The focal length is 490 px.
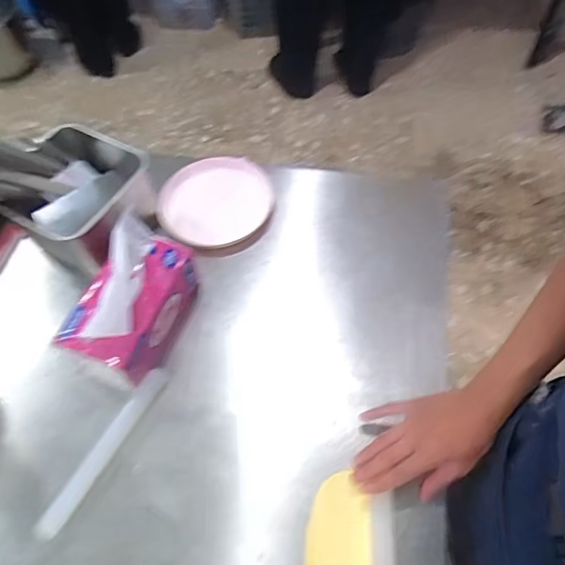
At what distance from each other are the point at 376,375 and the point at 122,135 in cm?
171.1

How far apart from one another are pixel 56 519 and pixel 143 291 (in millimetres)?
280

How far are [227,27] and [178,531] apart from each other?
225.6 centimetres

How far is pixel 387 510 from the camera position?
555 millimetres

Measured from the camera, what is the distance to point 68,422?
636mm

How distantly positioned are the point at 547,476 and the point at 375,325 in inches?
12.48

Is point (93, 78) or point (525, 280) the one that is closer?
point (525, 280)

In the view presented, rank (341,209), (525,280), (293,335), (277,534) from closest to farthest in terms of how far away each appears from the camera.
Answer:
(277,534), (293,335), (341,209), (525,280)

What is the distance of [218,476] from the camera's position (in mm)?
585

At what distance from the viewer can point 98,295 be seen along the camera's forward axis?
61.5 centimetres

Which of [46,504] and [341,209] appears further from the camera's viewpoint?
[341,209]

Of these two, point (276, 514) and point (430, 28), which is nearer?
point (276, 514)

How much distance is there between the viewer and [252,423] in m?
0.62

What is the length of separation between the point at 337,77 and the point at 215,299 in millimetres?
1766

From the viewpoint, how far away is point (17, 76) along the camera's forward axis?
226.9 cm

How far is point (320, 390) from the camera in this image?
2.098 feet

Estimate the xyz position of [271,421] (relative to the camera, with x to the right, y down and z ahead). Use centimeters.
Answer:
(-1.4, 17.6, 62.2)

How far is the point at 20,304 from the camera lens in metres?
0.74

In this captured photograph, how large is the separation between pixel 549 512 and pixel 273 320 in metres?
0.40

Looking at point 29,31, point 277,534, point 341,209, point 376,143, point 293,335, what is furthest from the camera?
point 29,31

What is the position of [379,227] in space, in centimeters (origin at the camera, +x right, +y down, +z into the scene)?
(15.2, -8.7, 76.9)

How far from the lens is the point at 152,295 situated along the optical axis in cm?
61.4

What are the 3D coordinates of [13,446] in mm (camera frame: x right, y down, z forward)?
(-346, 211, 631)
